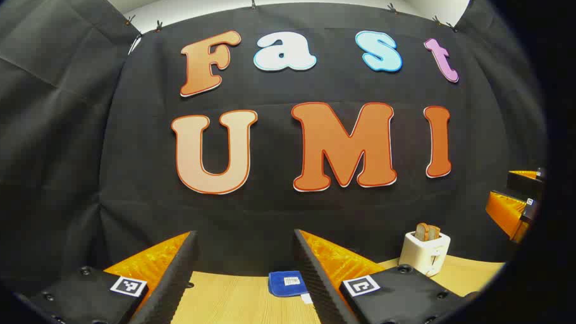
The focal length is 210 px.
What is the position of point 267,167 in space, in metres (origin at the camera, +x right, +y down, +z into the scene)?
(-0.059, 0.018, 0.594)

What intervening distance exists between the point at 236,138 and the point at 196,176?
0.188m

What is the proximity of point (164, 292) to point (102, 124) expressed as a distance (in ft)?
2.659

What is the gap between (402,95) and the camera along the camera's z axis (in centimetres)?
57.7

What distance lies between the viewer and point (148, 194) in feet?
1.833

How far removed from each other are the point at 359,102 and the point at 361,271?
0.597 m

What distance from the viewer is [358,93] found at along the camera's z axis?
0.590m

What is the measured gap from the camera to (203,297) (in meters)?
0.446

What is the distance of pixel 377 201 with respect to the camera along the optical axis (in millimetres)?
585

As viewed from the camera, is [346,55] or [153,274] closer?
[153,274]

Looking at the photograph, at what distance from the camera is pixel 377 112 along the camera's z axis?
0.578m

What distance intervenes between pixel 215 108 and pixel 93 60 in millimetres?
614

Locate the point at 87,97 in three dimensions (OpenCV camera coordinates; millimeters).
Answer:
(-714, -260, 422)

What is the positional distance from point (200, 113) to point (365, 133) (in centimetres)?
53.1

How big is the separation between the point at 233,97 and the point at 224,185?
1.047ft

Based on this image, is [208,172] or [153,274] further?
[208,172]

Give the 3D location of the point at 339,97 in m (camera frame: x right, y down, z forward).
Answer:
(0.172, -0.223, 0.596)

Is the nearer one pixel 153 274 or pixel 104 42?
pixel 153 274

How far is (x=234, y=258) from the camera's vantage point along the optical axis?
0.607 m

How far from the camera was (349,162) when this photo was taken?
1.892 feet

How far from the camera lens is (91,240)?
41.2 centimetres
